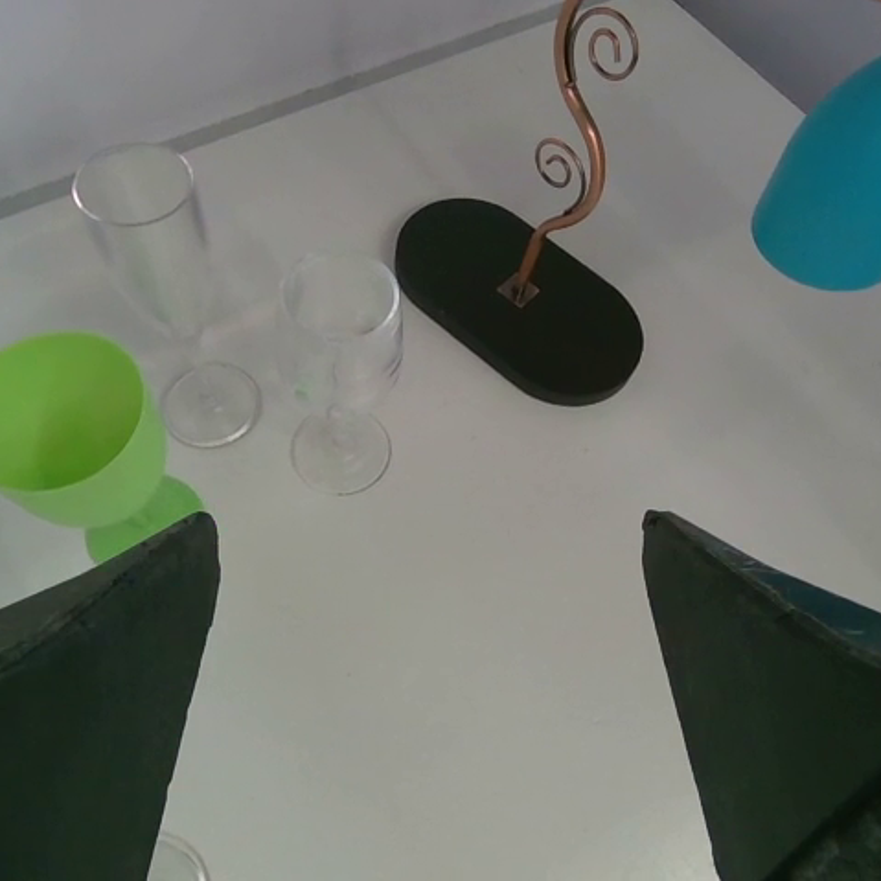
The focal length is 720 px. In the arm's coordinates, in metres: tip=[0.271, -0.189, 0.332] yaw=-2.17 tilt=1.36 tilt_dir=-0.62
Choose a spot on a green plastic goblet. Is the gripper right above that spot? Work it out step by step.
Green plastic goblet: pixel (59, 425)
Spot straight below the gripper: (383, 717)
Offset right in the picture ≈ -0.175 m
Offset up in the picture ≈ 0.128 m
Picture right, in the arm's axes = (cos(yaw), sin(yaw)) = (cos(-2.17), sin(-2.17)) = (-0.564, -0.826)
Picture up, in the arm's axes = (-sin(yaw), cos(yaw)) = (0.826, -0.564)
Move = offset right · picture right + offset up · picture up = -0.175 · (-0.564, -0.826) + 0.128 · (0.826, -0.564) = (0.204, 0.072) m
Goal = tip + move = (0.271, -0.189) + (0.204, 0.072) = (0.475, -0.117) m
Distance to move = √(0.204² + 0.072²) = 0.216 m
Lined up (within 0.02 m)? 0.216 ≥ 0.02, so no
